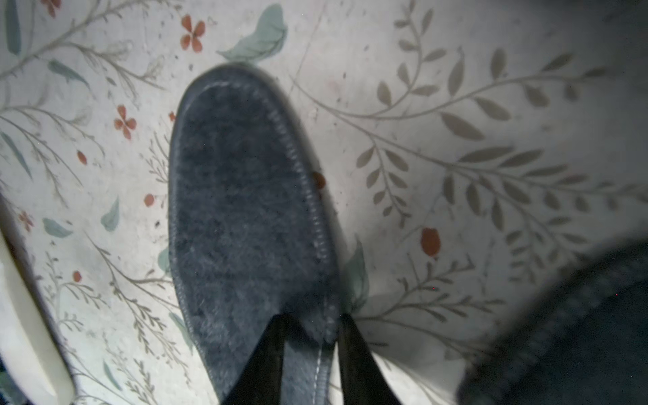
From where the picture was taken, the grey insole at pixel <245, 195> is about 9.3 centimetres away.
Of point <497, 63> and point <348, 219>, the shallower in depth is point <497, 63>.
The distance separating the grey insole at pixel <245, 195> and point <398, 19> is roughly 7.5 centimetres.
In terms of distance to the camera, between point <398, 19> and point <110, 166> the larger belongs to point <110, 166>.
